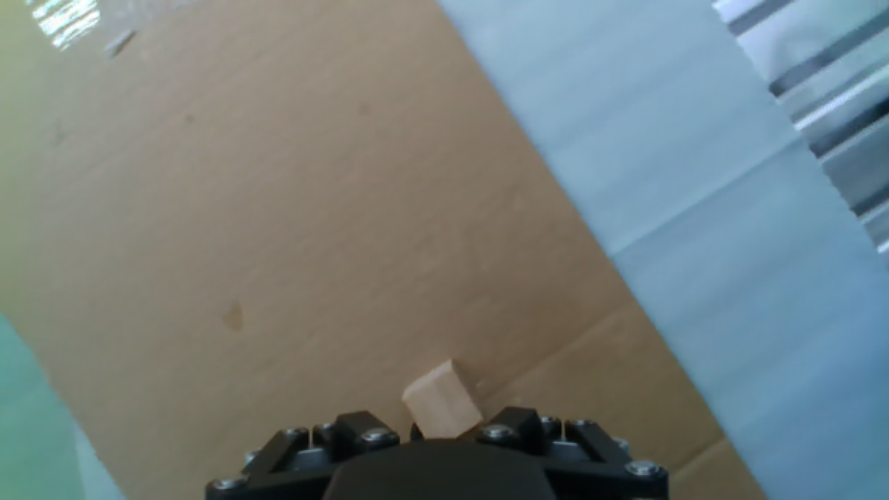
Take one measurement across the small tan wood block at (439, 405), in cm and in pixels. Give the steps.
Physical span ~ 2.9 cm
Endpoints: (414, 420), (466, 390)
Span in pixels = sqrt((466 - 414)**2 + (420 - 390)**2) = 60 px
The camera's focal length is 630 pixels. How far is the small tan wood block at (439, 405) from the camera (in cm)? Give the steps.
Distance = focal length * physical span / span in pixels = 630 * 2.9 / 60 = 30.4 cm
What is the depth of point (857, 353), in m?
0.337
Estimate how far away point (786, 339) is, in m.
0.337
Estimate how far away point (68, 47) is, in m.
0.340
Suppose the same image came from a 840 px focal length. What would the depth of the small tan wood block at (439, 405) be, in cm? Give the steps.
Distance = focal length * physical span / span in pixels = 840 * 2.9 / 60 = 40.6 cm
